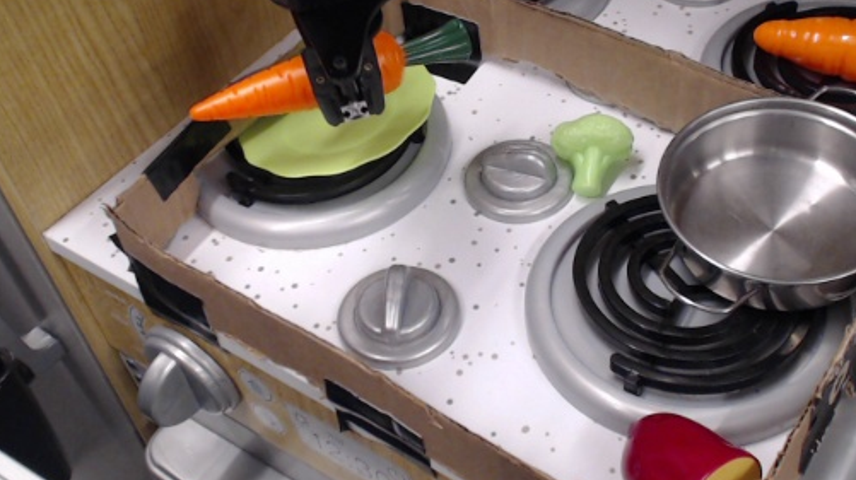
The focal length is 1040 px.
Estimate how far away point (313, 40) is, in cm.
39.6
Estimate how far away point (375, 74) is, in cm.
41.8
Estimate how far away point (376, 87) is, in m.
0.426
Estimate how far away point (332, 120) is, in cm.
43.9
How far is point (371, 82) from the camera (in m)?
0.422
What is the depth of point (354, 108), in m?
0.403
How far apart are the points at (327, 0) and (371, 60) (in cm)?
2.9
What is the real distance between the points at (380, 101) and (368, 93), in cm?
0.8
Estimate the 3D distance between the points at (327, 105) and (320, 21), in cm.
3.9
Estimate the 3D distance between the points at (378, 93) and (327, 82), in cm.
2.5
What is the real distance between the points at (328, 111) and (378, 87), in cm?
2.4
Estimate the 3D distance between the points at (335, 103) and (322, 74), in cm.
3.3
